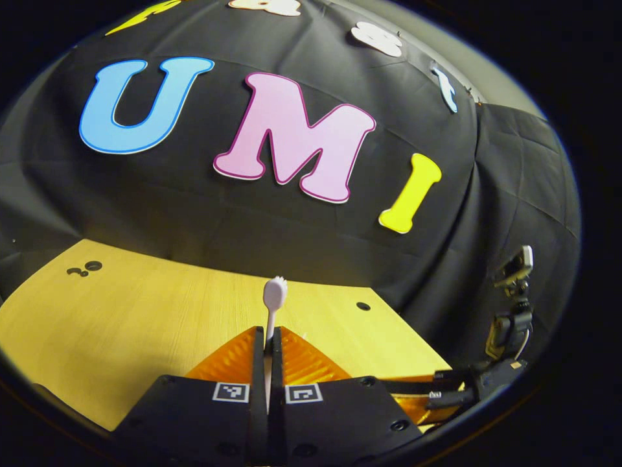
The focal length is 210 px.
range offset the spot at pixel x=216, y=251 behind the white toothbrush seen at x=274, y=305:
15.3 in.
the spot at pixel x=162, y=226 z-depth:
16.9 in.
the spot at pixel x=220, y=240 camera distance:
19.9 in.
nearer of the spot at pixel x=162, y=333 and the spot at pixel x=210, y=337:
The spot at pixel x=162, y=333.
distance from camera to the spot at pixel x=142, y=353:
8.0 in.
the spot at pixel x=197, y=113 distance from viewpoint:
13.1 in.
